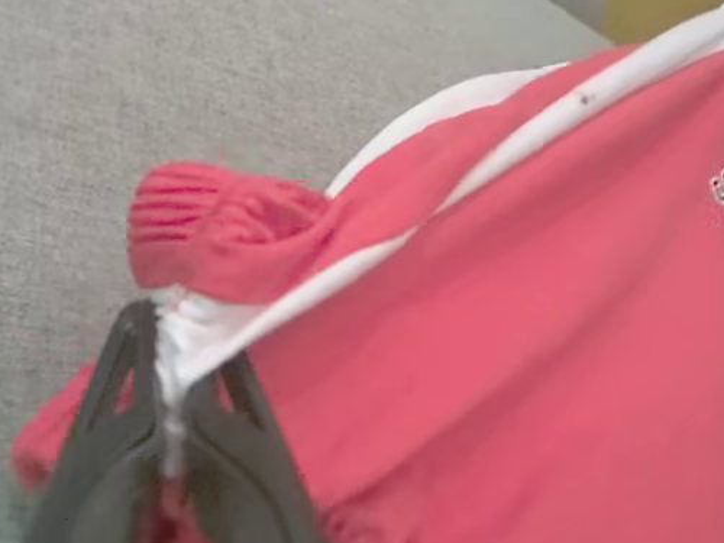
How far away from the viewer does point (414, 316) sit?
15.5 cm
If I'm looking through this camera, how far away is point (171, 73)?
17.1 cm
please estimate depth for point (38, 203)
12.9 cm
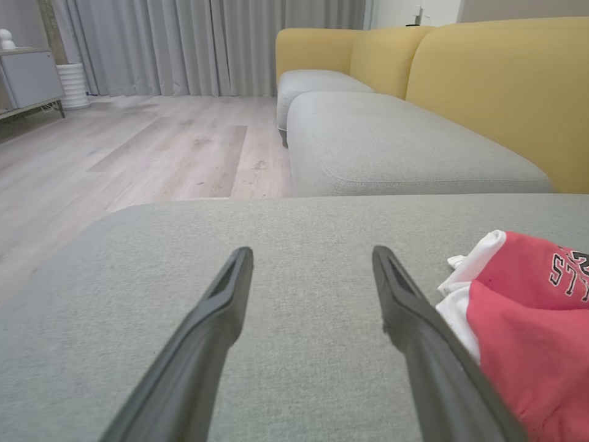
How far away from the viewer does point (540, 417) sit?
14.6 cm
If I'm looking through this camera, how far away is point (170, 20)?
312.9 cm
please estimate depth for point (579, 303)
21.4 cm
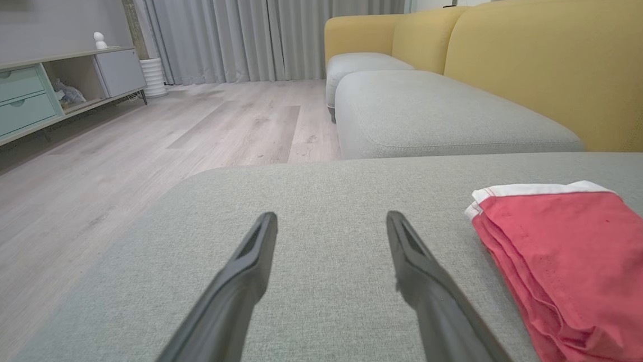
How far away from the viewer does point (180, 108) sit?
248.8 cm
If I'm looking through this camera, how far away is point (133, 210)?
104.9 cm
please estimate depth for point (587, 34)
68.2 cm
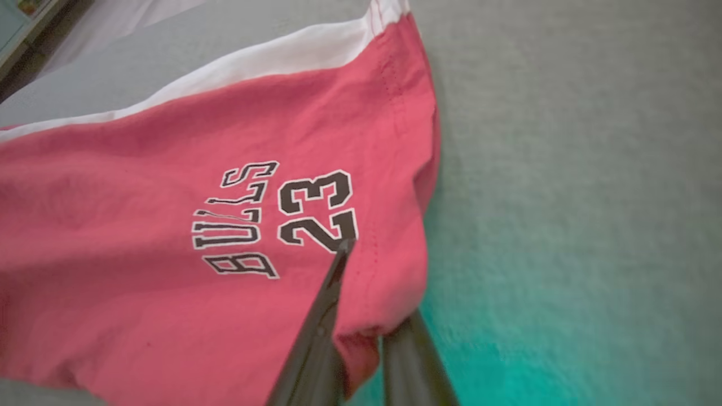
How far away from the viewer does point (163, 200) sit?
13.0 cm
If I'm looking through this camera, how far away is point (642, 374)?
7.5 cm
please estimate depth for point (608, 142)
10.0 cm
